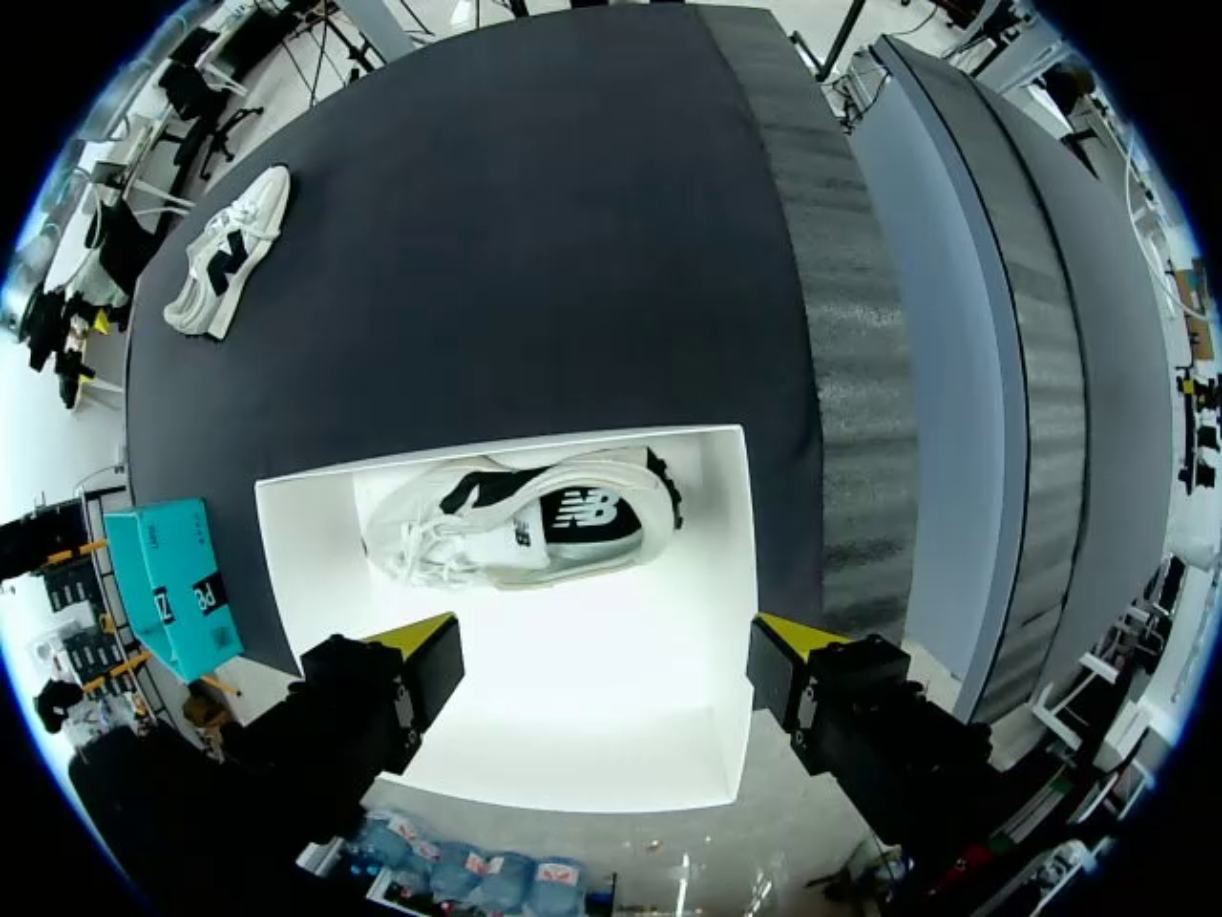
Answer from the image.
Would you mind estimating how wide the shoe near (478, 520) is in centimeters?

8.8

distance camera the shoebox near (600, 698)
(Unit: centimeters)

37.9

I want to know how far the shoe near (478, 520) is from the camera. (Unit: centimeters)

29.2

